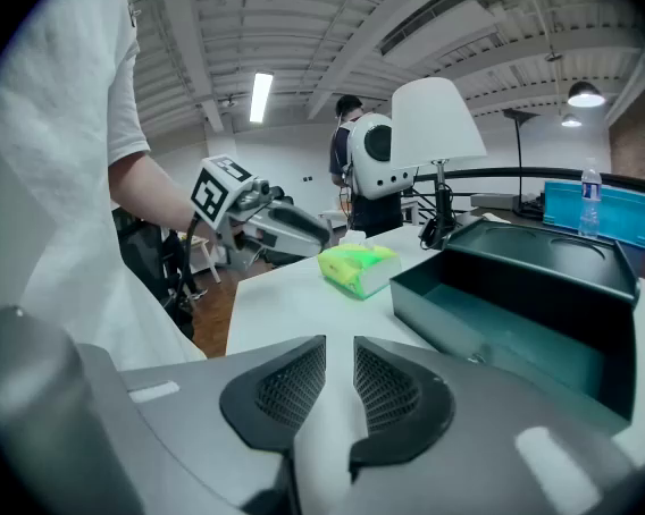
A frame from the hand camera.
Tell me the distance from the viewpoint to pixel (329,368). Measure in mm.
166 millimeters or so.
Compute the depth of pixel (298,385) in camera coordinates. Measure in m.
0.083 meters, roughly.
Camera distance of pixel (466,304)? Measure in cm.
The camera is 17.9 centimeters from pixel (466,304).
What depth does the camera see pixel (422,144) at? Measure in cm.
26.9 centimeters.
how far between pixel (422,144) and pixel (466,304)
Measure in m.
It's about 0.304 meters.
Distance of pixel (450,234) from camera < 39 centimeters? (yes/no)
Yes.
